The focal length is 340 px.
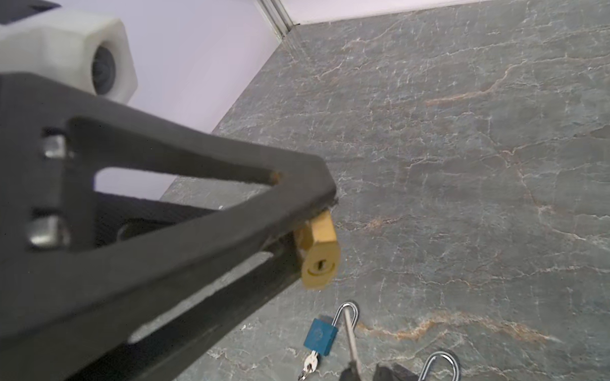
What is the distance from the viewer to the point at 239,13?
735 millimetres

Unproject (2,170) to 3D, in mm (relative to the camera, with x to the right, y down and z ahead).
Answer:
(-56, -3, 75)

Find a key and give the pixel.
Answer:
(351, 339)

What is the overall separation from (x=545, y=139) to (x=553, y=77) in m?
0.083

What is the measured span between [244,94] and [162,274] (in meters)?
0.652

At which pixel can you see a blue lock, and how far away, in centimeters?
(320, 337), 30.8 centimeters

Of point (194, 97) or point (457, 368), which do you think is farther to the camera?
point (194, 97)

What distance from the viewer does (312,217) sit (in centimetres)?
9.8

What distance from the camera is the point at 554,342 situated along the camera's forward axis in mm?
212

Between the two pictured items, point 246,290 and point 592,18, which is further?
point 592,18

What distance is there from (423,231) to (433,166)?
7.6 centimetres

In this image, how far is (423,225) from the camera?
32.0cm

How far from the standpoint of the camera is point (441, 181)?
0.337 metres

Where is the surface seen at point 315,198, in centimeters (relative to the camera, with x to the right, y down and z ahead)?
(0.4, 0.2, 9.7)

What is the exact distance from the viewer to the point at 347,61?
56.3cm

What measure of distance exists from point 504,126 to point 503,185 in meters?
0.072

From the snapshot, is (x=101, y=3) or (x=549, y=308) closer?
(x=549, y=308)

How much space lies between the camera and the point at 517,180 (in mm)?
290

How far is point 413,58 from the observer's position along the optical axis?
47.3 cm
